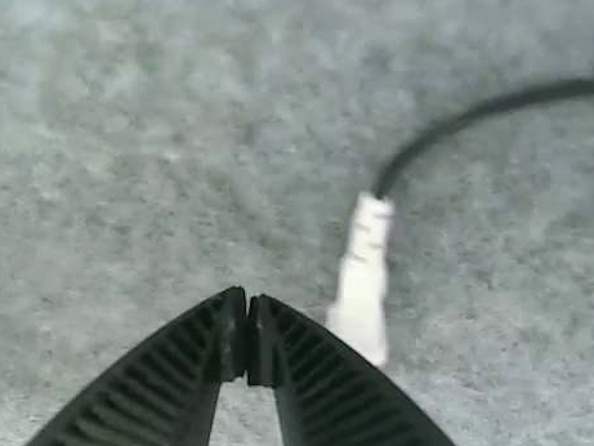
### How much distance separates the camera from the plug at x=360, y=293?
~157 millimetres

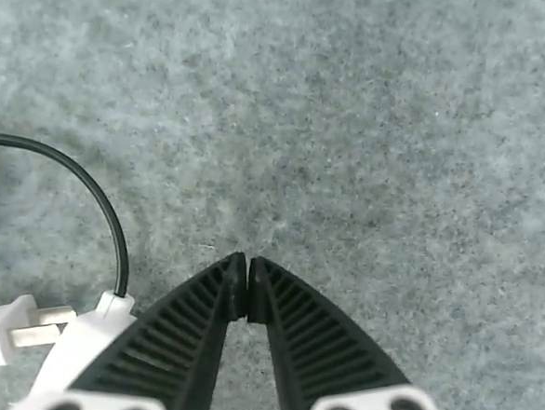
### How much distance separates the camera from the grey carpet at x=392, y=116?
~154 millimetres

